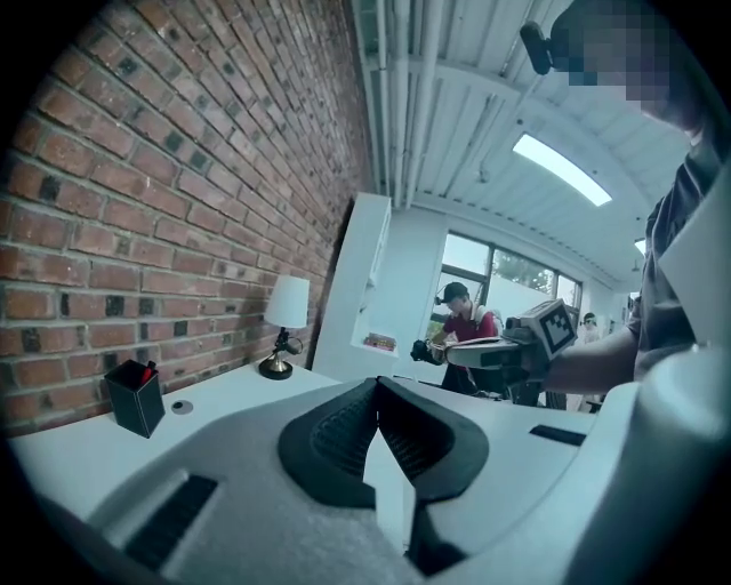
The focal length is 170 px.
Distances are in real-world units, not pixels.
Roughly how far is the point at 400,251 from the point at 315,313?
1.676 m

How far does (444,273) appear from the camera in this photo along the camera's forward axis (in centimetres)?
268.0

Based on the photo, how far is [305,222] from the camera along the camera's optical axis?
0.799 metres

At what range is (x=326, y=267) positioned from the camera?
4.007 ft

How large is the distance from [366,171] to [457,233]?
196.1cm

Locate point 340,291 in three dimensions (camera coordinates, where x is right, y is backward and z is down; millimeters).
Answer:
(-212, -1218, -20)

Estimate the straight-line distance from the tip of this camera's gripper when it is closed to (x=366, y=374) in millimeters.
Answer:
1201

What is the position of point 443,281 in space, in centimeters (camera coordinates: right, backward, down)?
(118.5, -267.9, -21.3)

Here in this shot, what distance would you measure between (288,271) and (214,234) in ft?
1.381

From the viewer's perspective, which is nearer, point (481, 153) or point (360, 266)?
point (360, 266)

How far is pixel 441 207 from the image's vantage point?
2.369 meters

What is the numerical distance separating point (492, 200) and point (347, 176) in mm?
2215

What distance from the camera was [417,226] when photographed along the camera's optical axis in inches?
97.67

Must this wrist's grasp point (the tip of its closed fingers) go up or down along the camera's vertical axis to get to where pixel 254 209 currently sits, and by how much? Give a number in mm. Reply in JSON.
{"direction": "up", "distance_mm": 335}

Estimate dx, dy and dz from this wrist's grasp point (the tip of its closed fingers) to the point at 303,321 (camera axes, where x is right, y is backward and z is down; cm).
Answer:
(-25.5, -49.4, 4.5)

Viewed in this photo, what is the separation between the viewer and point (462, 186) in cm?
200.8

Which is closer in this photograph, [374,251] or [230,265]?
[230,265]

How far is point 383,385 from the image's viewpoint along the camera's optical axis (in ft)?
0.317

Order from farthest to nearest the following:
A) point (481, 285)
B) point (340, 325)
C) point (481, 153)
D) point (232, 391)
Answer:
point (481, 285) > point (481, 153) > point (340, 325) > point (232, 391)

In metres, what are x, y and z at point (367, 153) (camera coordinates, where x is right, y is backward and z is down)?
(-0.032, -1.314, -1.284)

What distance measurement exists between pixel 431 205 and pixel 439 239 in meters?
0.544

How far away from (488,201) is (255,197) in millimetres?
2879

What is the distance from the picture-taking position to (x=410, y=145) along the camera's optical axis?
4.153ft

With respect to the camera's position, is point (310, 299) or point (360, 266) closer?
point (310, 299)

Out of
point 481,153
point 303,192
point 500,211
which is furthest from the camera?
point 500,211

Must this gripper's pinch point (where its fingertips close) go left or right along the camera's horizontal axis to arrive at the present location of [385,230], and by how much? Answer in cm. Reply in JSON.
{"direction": "right", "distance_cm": 12.1}

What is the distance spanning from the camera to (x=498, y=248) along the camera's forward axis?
2625mm
